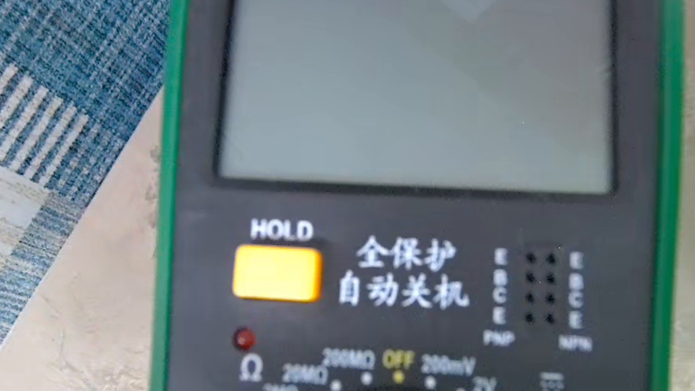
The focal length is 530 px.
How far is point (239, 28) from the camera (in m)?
0.085
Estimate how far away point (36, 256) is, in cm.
48.0
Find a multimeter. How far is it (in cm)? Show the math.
Pixel: (351, 5)
Endpoints: (157, 290), (670, 301)
Size in pixels = sqrt((670 - 157)^2 + (301 - 290)^2) = 513 px
Actual size: about 7.6 cm
Depth = focal length * actual size / size in pixels = 530 * 7.6 / 513 = 7.9 cm
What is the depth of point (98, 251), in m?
0.410
